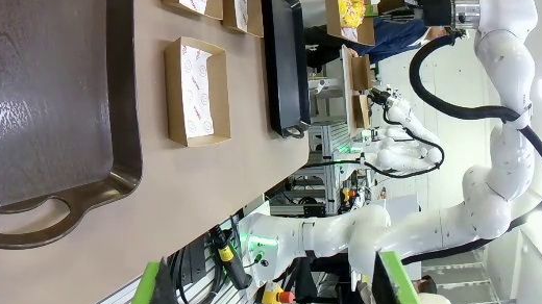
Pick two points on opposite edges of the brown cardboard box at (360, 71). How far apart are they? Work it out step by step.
Actual span ≈ 25.5 cm
Edges: (359, 57), (362, 91)
Span in pixels = √((362 - 359)² + (91 - 57)²) = 34 px
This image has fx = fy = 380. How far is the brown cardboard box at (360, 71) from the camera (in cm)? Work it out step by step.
Depth = focal length · actual span / span in pixels = 380 · 25.5 / 34 = 285.0 cm
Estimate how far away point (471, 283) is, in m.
4.389
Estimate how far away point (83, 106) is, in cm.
33.6
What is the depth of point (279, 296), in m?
1.111
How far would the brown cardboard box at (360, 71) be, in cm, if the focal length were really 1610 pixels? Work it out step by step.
Depth = focal length · actual span / span in pixels = 1610 · 25.5 / 34 = 1207.5 cm
